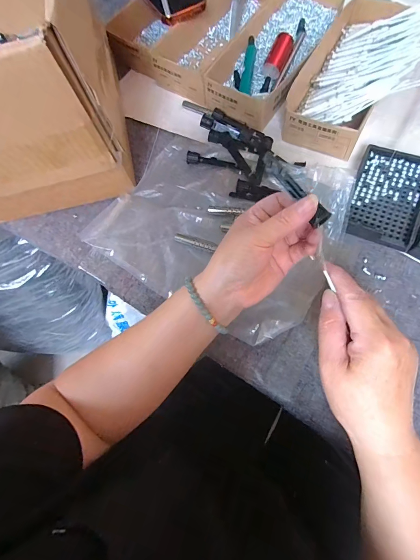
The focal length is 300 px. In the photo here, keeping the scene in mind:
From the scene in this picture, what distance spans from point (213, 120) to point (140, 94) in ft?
0.563

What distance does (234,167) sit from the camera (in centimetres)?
42.8

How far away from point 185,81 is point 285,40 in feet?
0.546

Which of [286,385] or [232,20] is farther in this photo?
[232,20]

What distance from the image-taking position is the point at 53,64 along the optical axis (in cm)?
24.1

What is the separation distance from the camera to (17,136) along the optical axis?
0.297 metres

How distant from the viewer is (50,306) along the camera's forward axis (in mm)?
716

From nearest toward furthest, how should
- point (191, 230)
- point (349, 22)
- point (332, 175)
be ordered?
point (332, 175) < point (191, 230) < point (349, 22)

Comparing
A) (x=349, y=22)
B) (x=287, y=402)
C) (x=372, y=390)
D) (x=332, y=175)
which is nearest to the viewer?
(x=372, y=390)

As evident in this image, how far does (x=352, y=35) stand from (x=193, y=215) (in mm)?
423

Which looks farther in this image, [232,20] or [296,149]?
[232,20]

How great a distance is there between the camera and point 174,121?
0.473 meters

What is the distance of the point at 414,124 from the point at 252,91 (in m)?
0.253

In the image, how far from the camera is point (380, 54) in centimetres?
41.7

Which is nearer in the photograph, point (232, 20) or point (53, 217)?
point (53, 217)

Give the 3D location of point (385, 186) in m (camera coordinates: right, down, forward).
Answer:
(0.232, -0.124, 0.382)

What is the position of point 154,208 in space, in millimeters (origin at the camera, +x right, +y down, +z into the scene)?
(-73, -96, 405)

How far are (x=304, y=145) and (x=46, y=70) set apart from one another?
0.330 m

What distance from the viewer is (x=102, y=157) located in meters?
0.347

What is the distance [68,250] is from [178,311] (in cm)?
21.6

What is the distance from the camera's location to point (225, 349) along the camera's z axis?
1.137 feet

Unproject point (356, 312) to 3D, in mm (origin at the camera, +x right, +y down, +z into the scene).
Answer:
(105, 23, 214)

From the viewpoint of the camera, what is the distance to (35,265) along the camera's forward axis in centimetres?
61.5
